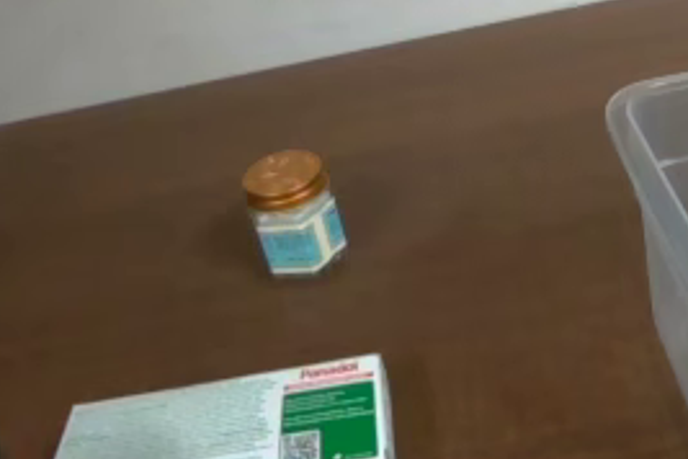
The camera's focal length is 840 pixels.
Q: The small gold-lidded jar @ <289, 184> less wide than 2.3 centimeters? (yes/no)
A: no
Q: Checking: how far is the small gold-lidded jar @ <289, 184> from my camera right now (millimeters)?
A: 390 millimeters
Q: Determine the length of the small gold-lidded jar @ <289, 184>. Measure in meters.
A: 0.061 meters
